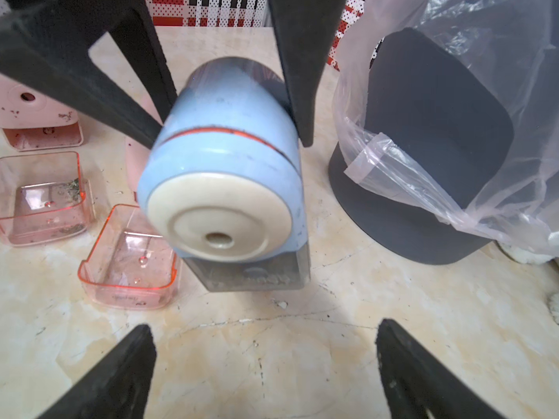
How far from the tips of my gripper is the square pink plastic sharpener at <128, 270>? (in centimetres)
14.5
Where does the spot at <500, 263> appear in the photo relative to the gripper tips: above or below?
above
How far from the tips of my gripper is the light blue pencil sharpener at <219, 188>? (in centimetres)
5.7
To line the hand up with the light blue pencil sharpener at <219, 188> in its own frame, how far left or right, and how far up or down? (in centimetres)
1.3 to the left and 5.5 up
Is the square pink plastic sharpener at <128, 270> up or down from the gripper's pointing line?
down
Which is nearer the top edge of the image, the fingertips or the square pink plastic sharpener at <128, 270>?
the square pink plastic sharpener at <128, 270>
